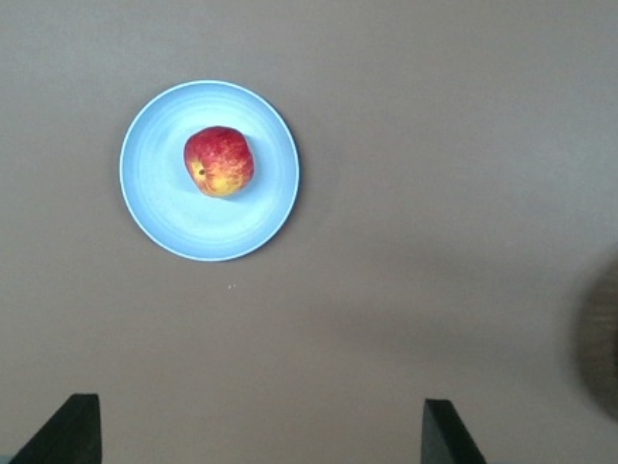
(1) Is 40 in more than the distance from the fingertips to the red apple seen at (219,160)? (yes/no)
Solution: Yes.
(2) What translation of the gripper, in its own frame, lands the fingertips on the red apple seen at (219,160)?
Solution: Left by 2.7 in; up by 3.7 in; forward by 15.6 in.
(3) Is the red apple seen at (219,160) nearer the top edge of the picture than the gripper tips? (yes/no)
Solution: Yes.
